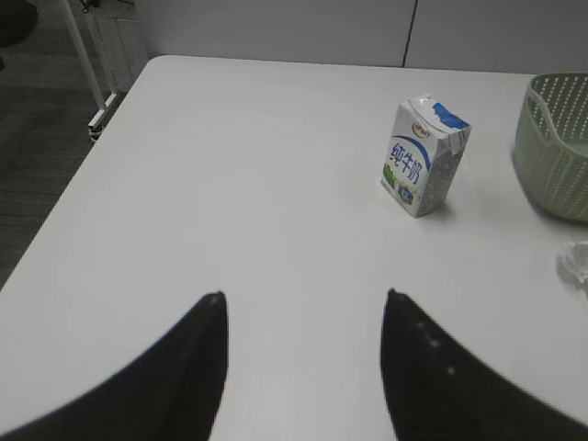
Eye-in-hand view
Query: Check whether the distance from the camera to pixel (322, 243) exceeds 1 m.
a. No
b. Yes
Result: a
